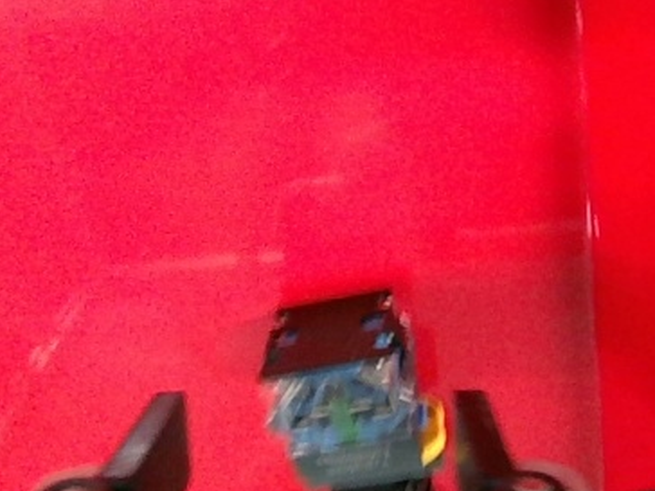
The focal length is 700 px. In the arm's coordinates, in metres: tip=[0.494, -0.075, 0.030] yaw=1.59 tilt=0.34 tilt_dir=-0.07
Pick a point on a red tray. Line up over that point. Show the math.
Red tray: pixel (648, 112)
Spot straight below the gripper: (324, 431)
Offset right in the picture ≈ 0.069 m
Offset up in the picture ≈ 0.080 m
Picture right, in the arm's axes = (cos(yaw), sin(yaw)) = (cos(1.59), sin(1.59)) = (-0.019, 1.000)
Picture up, in the arm's axes = (-sin(yaw), cos(yaw)) = (-1.000, -0.019)
Move = offset right × picture right + offset up × picture up = 0.069 × (-0.019, 1.000) + 0.080 × (-1.000, -0.019) = (-0.081, 0.067) m
Target = tip + move = (0.494, -0.075) + (-0.081, 0.067) = (0.413, -0.008) m
Distance to move = √((-0.081)² + 0.067²) = 0.105 m
Lined up to begin with (within 0.02 m)? 0.105 ≥ 0.02, so no
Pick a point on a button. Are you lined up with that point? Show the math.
Button: pixel (351, 427)
Spot straight below the gripper: (324, 431)
Offset right in the picture ≈ 0.006 m
Offset up in the picture ≈ 0.002 m
Picture right, in the arm's axes = (cos(yaw), sin(yaw)) = (cos(1.59), sin(1.59)) = (-0.019, 1.000)
Picture up, in the arm's axes = (-sin(yaw), cos(yaw)) = (-1.000, -0.019)
Move = offset right × picture right + offset up × picture up = 0.006 × (-0.019, 1.000) + 0.002 × (-1.000, -0.019) = (-0.002, 0.006) m
Target = tip + move = (0.494, -0.075) + (-0.002, 0.006) = (0.492, -0.069) m
Distance to move = √((-0.002)² + 0.006²) = 0.006 m
Lined up (within 0.02 m)? 0.006 < 0.02, so yes
